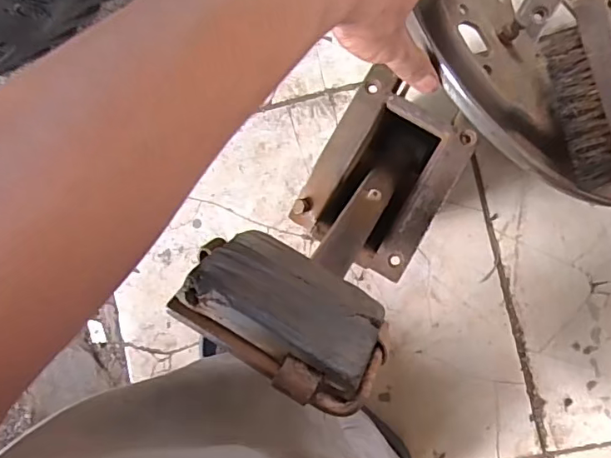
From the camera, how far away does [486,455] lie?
51.7 centimetres

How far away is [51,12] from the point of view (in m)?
0.45

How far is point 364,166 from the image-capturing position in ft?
1.43

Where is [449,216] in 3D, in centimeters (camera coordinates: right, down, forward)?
(14.7, -1.3, 52.8)

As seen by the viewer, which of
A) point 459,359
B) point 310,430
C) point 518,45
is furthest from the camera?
point 459,359

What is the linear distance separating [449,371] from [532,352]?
83 mm

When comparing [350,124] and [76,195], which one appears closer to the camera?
[76,195]

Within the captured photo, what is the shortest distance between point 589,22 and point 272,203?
324 millimetres

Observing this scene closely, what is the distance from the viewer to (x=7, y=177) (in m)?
0.13

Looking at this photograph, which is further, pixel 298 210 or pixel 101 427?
pixel 298 210

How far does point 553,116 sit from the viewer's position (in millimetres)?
353

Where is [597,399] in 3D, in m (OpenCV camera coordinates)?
(0.285, 0.166, 0.507)

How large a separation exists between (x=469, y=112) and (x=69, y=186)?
258 mm

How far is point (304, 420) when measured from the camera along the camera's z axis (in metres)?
0.33

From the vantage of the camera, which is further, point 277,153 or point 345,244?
point 277,153

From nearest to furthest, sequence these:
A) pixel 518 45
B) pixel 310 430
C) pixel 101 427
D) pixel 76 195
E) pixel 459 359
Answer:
pixel 76 195 → pixel 101 427 → pixel 310 430 → pixel 518 45 → pixel 459 359

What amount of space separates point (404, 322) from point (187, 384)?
31.3 cm

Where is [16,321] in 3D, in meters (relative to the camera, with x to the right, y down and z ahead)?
(-0.070, 0.022, 0.127)

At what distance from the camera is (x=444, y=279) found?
527 mm

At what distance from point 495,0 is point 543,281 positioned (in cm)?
27.3

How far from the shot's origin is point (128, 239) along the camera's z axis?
0.544ft

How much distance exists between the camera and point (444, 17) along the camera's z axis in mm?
347

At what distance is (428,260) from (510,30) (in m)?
0.24
